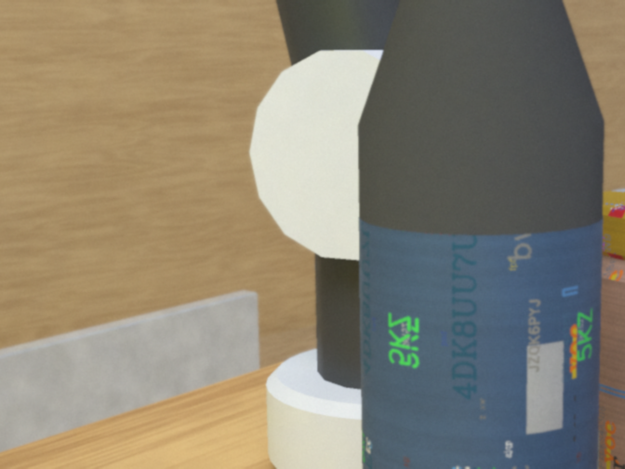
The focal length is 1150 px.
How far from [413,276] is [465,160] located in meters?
0.030

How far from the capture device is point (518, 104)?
253 mm

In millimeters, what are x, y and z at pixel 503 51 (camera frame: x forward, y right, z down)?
(255, 43, -41)

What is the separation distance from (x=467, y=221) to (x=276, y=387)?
0.601 ft

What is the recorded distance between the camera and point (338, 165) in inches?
15.30

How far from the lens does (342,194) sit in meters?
0.389

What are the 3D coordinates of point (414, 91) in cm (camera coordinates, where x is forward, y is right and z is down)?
(26.0, 2.3, -3.2)

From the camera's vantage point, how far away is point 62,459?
1.471ft

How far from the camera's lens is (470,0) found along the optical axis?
25.8 cm

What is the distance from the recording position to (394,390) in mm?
272

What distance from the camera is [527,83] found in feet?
0.836

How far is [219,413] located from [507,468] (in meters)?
0.250

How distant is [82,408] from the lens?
6.995 ft

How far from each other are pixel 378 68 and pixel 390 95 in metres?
0.013

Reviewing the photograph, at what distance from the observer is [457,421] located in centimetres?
26.4

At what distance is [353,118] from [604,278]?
0.326 feet

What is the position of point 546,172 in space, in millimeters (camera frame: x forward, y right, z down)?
(255, 52, -14)

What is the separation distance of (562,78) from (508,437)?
0.272ft
